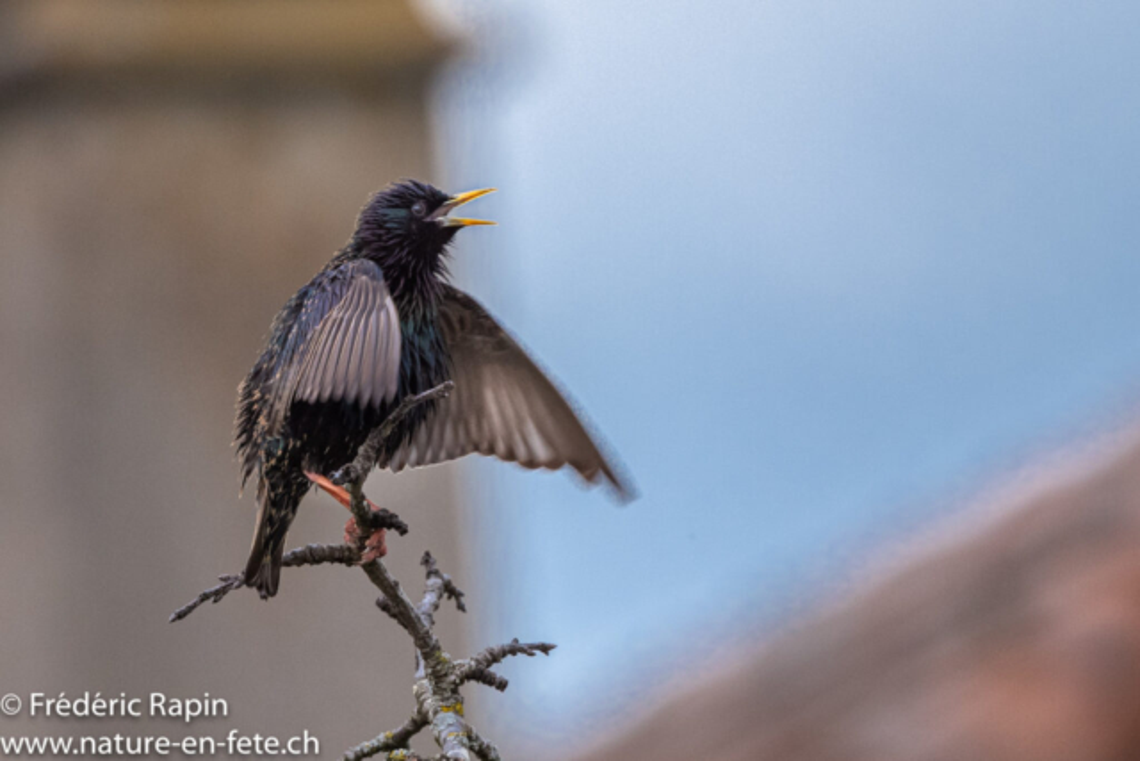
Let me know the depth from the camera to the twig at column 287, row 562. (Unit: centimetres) 87.0 centimetres.
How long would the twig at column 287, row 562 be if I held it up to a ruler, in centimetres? 8.6 centimetres.
